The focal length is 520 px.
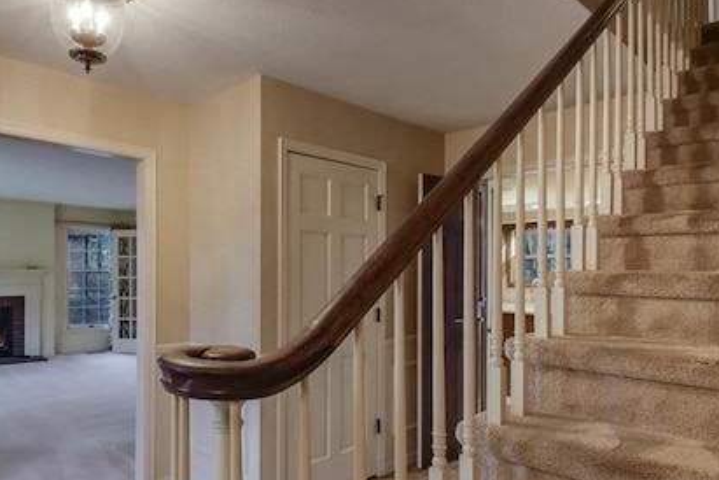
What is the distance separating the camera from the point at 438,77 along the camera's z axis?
2.89m

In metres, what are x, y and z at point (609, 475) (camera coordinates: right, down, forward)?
(0.56, 0.54, 1.23)

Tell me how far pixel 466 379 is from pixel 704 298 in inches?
32.4

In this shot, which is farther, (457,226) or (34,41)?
(457,226)

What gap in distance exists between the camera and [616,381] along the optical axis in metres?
1.51

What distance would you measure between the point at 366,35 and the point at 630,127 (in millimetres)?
1196

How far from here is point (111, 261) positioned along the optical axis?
7910 millimetres

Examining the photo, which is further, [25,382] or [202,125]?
[25,382]

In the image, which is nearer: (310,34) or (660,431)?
(660,431)

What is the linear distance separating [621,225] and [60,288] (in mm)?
7759

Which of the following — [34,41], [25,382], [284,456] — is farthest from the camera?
[25,382]

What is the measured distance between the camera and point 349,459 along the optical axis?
3072 millimetres

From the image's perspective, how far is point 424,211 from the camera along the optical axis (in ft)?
4.04

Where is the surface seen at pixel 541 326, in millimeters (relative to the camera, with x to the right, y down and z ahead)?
(565, 282, 1735)

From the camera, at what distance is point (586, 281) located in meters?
1.83

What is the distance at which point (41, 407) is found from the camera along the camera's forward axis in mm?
4383

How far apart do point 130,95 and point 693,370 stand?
2.81 meters

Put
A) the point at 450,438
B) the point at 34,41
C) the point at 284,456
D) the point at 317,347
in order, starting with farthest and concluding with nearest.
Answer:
1. the point at 450,438
2. the point at 284,456
3. the point at 34,41
4. the point at 317,347

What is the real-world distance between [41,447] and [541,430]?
11.5 feet

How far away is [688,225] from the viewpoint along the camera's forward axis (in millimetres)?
1939

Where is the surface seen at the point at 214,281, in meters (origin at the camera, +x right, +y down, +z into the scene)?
(-0.84, 0.24, 2.91)

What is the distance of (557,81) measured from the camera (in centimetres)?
171

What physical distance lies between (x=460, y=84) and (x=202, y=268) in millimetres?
1775
